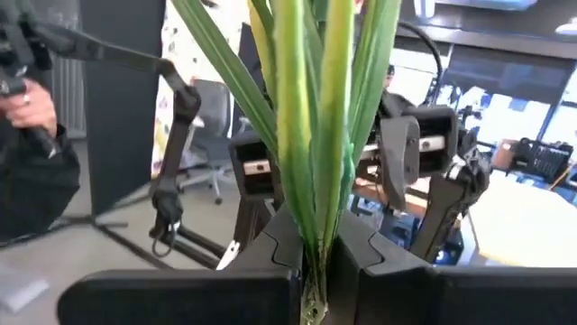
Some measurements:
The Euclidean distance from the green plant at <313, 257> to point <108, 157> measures two hundred forty-four centimetres.
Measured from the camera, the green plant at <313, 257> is eight centimetres away.
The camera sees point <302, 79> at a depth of seven centimetres.
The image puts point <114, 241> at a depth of one hundred ninety-eight centimetres.
